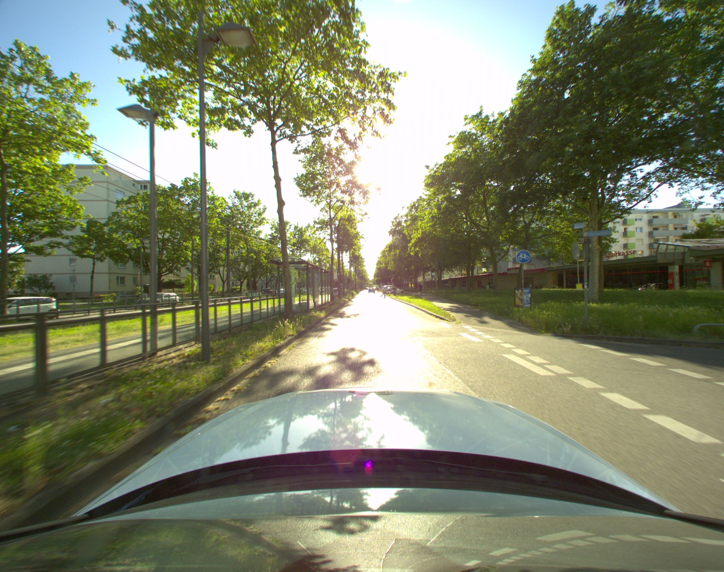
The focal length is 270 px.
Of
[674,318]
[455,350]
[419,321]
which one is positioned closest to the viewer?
[455,350]

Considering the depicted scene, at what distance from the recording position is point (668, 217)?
6380 cm

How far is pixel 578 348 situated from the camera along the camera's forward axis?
20.8 feet

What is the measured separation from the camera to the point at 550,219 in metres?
22.8

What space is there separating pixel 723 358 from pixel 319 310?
41.8 ft

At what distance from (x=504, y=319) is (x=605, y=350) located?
17.1ft

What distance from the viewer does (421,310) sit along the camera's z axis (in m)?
17.3

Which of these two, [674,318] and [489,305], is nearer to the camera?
[674,318]

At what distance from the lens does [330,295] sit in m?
21.1

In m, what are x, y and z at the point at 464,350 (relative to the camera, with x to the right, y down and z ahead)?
(2.27, 1.52, 6.32)

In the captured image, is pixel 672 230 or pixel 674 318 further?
pixel 672 230

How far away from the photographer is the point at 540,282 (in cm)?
4876

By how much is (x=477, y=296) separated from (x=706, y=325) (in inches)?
568

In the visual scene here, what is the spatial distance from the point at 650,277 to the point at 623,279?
2825 mm

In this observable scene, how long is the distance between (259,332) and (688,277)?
41170 millimetres

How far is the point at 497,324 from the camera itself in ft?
34.1

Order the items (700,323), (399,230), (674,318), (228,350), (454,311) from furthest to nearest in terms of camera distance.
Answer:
(399,230) > (454,311) > (674,318) > (700,323) > (228,350)

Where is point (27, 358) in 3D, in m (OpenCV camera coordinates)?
(-7.36, 1.58, 5.87)

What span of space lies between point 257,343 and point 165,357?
1791 millimetres

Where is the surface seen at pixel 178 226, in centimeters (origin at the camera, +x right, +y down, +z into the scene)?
(-1669, -506, 2396)

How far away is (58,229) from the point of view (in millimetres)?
25560

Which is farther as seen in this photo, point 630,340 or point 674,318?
point 674,318

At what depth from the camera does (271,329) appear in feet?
26.9
